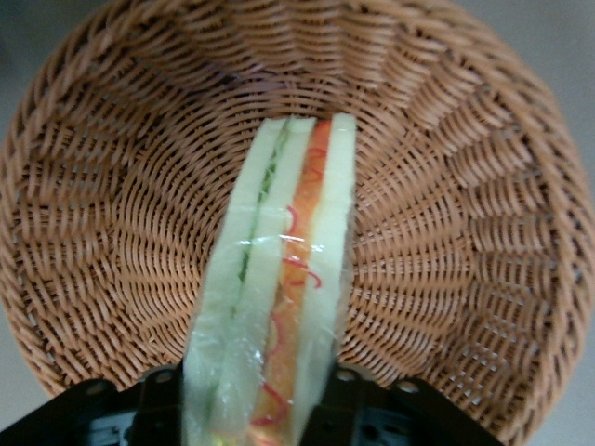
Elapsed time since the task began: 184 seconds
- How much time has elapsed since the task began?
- 184 seconds
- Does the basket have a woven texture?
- Yes, the basket has a woven texture.
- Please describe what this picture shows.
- The picture shows a sandwich in clear plastic wrapping in front of a round, brown woven basket, with dark gripper parts visible along the bottom edge.
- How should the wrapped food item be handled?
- It should be gripped gently so that the soft contents are not crushed and the clear wrapping is not torn.
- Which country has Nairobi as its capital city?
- Kenya
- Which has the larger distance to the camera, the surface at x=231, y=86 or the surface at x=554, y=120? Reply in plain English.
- The surface at x=231, y=86.
